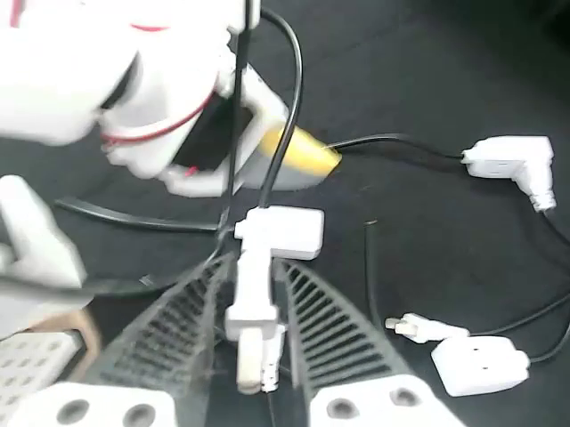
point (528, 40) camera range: 40.8 cm
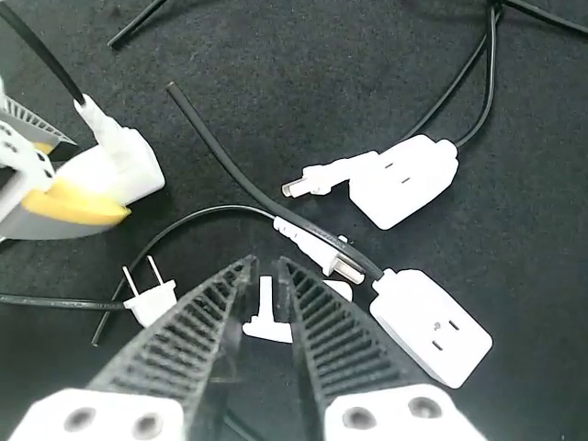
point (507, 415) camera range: 19.2 cm
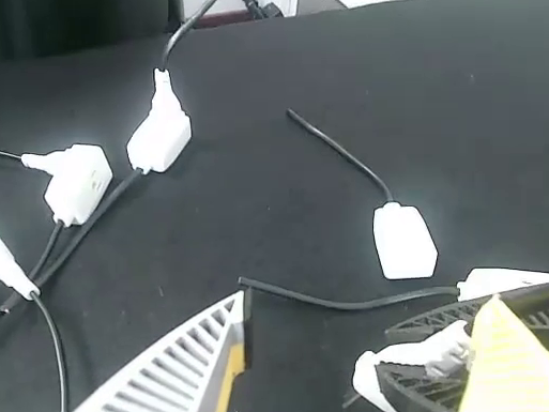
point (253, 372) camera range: 25.6 cm
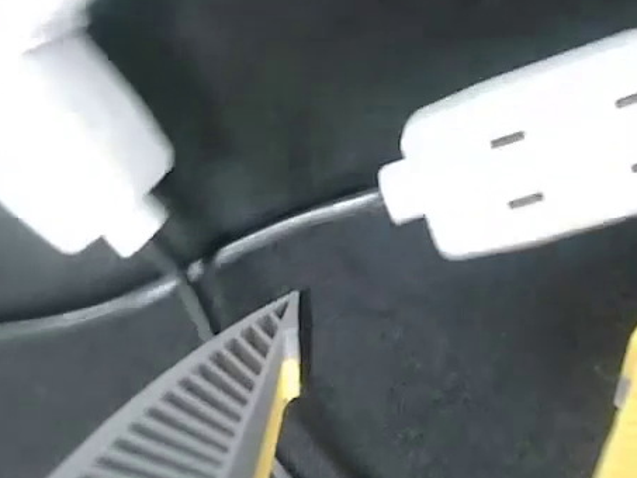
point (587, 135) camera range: 10.7 cm
